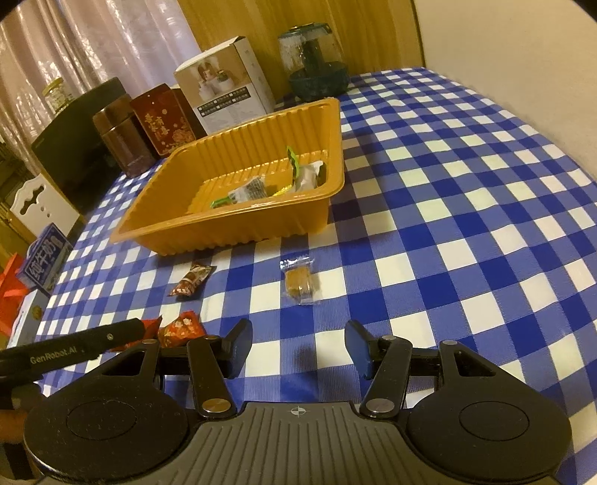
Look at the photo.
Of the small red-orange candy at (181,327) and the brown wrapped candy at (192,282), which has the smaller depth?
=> Of the small red-orange candy at (181,327) and the brown wrapped candy at (192,282), nearest the camera position is the small red-orange candy.
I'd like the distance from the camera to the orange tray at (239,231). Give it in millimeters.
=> The orange tray at (239,231) sits 269 millimeters from the camera.
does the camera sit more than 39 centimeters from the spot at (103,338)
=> No.
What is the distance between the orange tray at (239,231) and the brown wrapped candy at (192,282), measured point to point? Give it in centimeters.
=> The orange tray at (239,231) and the brown wrapped candy at (192,282) sit about 6.9 centimeters from each other.
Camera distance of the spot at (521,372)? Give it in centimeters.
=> The camera sees the spot at (521,372) at a depth of 12.7 centimeters.
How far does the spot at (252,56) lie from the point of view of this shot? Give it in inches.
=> The spot at (252,56) sits 18.6 inches from the camera.
